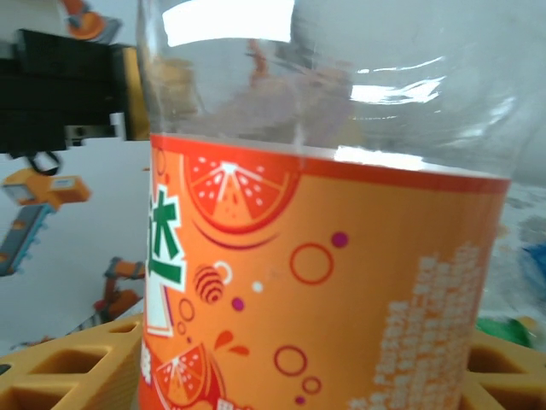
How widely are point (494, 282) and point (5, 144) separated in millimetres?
538

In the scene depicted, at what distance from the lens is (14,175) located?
638mm

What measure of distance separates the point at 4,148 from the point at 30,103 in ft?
0.096

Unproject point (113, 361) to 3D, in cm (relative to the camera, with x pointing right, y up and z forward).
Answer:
(-3.1, -3.1, 6.5)

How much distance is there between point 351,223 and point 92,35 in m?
0.780

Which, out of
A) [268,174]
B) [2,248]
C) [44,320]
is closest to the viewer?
[268,174]

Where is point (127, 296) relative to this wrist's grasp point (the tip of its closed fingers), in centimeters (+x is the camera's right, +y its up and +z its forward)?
(-35.6, -19.0, 71.9)

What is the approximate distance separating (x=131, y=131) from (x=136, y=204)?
591 millimetres

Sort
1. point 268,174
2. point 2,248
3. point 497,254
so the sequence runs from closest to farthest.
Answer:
point 268,174 → point 497,254 → point 2,248

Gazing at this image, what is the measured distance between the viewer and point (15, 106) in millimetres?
188

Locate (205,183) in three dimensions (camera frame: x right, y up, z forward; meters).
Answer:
(-0.010, 0.003, 0.049)

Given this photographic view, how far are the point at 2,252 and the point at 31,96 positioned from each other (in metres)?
0.626

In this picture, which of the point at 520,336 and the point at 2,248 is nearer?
the point at 520,336

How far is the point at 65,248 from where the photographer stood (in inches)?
28.08

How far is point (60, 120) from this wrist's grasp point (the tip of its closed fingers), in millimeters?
194

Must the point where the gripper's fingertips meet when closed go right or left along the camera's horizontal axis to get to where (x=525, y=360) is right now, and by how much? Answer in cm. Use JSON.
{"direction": "right", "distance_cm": 4.8}

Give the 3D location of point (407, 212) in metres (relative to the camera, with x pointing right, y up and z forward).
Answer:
(0.018, -0.001, 0.046)

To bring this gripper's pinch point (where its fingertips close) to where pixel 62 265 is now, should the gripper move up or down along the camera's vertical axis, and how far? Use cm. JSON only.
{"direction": "down", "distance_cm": 9.7}

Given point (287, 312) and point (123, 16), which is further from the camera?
point (123, 16)

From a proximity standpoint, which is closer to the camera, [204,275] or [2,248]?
[204,275]

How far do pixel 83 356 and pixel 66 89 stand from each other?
0.191 m

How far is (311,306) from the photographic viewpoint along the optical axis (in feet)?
0.154

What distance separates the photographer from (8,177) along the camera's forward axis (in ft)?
2.079

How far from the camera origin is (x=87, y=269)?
2.454 ft

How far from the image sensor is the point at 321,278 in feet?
0.151

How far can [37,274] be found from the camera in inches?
27.44

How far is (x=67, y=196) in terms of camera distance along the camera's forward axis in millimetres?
694
